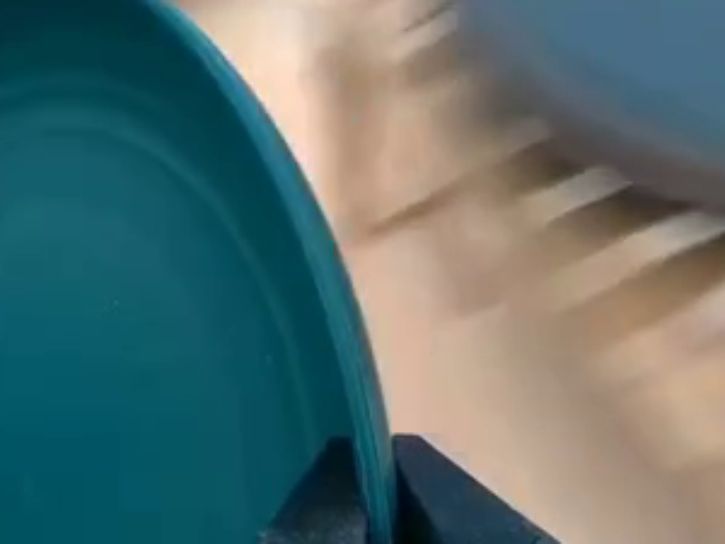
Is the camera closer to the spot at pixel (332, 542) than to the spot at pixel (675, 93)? Yes.
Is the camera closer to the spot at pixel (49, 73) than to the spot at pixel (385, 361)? Yes.
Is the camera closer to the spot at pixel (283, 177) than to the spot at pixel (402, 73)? Yes.
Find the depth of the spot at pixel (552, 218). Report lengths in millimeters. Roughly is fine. 433 millimetres.
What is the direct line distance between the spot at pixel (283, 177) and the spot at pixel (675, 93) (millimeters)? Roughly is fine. 141 millimetres.
